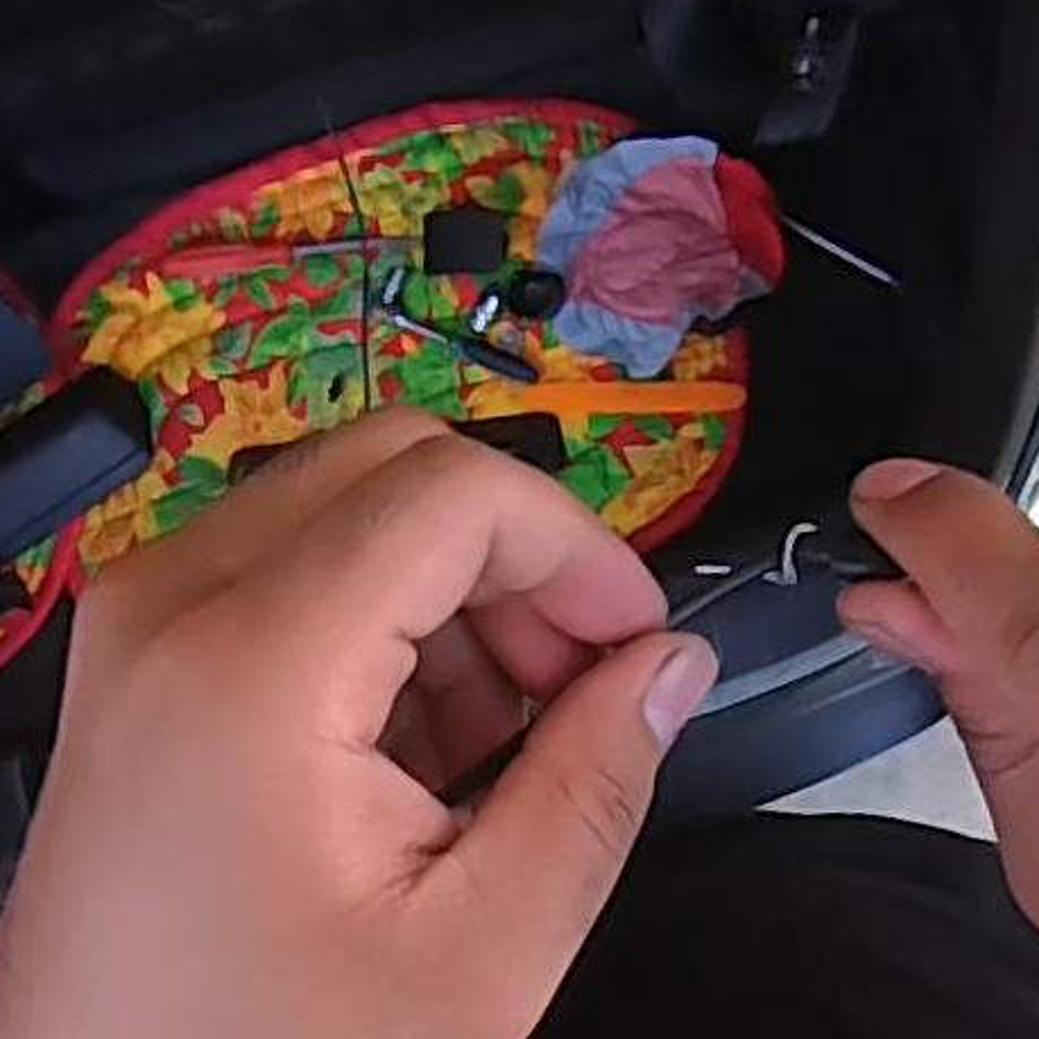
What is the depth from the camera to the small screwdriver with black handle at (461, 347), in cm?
88.3
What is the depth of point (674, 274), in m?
0.830
